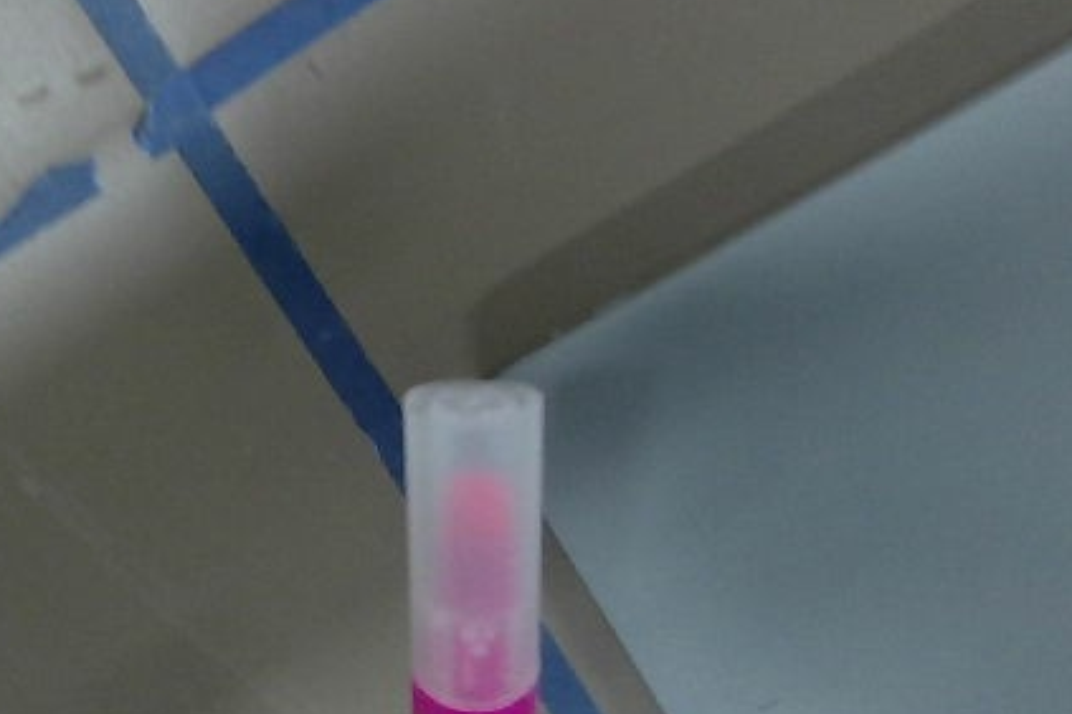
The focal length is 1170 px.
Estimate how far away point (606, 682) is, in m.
0.264
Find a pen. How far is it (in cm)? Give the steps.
Location: (470, 429)
Endpoints: (414, 697), (533, 697)
Size in the image = 533 - 414 = 119 px
Real size: about 1.5 cm
Distance = focal length * real size / size in the image = 1170 * 1.5 / 119 = 14.7 cm
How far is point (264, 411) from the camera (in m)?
0.252
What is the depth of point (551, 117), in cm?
23.5
